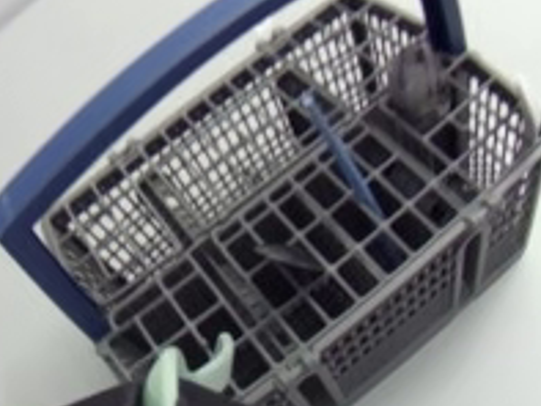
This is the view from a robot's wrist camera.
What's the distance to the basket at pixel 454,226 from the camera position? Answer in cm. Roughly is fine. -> 25cm.
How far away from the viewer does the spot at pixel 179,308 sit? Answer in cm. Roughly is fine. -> 26cm.
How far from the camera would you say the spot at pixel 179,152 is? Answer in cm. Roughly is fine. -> 31cm.
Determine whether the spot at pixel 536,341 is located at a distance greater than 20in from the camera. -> No.
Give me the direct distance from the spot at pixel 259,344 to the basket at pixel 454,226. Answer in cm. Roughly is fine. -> 9cm.
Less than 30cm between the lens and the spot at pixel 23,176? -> Yes.
